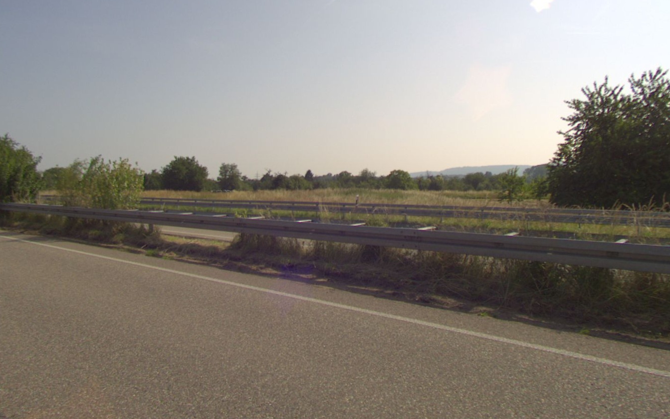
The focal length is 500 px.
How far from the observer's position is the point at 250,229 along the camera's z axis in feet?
31.8

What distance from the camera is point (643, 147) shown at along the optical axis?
35.2 m

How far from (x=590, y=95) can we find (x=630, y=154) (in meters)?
7.14

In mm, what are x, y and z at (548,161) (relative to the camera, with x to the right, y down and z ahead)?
(17957, -3953, 42112)

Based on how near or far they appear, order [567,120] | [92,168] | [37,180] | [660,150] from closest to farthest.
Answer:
[92,168] → [37,180] → [660,150] → [567,120]

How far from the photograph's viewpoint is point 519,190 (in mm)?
51423

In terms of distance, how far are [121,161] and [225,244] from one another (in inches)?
169

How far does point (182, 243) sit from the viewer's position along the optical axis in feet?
39.5

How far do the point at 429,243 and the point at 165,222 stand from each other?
6884 millimetres

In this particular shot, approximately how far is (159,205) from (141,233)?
93cm

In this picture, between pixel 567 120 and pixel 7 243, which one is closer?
pixel 7 243

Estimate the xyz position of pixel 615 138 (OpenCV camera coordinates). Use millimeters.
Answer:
(18940, -4692, 33903)

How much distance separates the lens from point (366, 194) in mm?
55543

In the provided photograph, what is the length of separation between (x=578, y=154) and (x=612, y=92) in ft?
17.0

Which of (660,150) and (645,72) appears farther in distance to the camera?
(645,72)

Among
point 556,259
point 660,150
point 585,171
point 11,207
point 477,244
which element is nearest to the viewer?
point 556,259

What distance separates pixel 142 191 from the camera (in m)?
13.9

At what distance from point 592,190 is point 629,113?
7434mm

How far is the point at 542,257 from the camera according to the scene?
6186mm

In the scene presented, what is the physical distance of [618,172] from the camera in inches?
1318

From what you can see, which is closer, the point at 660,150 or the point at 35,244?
the point at 35,244

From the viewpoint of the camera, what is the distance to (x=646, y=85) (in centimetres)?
3707

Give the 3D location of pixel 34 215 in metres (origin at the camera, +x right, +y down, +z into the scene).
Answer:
(-10.75, 0.19, 17.77)
